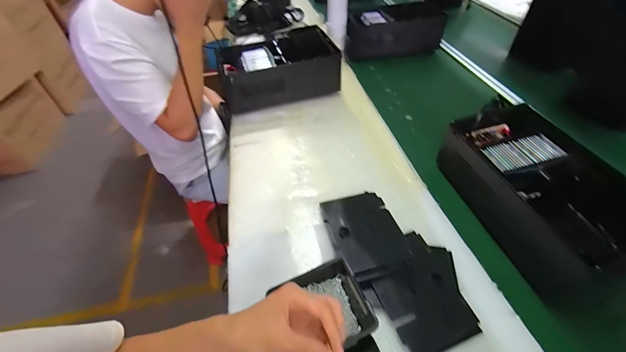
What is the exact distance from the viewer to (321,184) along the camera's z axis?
676 millimetres

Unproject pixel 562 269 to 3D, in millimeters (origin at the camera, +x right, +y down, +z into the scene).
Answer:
(458, 172, 533)

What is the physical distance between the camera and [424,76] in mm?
1066

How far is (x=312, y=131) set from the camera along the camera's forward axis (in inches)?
32.69

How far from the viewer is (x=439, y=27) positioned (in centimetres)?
110.5

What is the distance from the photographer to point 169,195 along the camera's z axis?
184.8cm

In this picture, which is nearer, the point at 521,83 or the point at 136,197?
the point at 521,83

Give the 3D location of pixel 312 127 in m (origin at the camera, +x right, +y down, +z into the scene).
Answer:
(-0.002, -0.141, 0.846)

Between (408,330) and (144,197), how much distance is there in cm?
180.2

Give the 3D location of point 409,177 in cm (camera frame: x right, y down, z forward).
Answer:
(22.8, 0.4, 68.1)

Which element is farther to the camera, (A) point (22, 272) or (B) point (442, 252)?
(A) point (22, 272)

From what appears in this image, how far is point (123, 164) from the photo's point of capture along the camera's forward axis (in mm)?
1748

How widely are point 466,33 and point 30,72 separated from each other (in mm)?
2535

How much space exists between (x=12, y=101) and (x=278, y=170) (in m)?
1.97

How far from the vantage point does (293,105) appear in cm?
93.7

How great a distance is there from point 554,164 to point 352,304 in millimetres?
471

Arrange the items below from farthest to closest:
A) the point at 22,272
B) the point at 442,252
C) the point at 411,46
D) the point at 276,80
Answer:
the point at 22,272 → the point at 411,46 → the point at 276,80 → the point at 442,252

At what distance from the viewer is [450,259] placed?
1.725ft

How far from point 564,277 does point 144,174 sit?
1.96 metres

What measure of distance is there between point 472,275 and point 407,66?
867 mm

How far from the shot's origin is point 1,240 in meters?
1.59

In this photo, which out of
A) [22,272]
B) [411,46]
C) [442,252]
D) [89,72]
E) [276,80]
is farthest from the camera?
[22,272]
